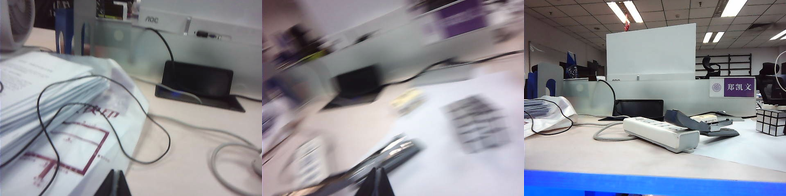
direct distance the dark grey stapler near 385,155–the surface at 458,39:
40.4 centimeters.
the dark grey stapler near 385,155 depth value:
30.8 centimeters.
depth reading for the surface at 495,83:
41.3 centimeters.
the surface at 311,139 distance to camera:
54.1 centimeters.
the surface at 310,72 z-depth:
82.3 centimeters.
the surface at 458,39 depth (from camera):
54.0 centimeters.
the surface at 475,98 depth (from camera):
29.2 centimeters.
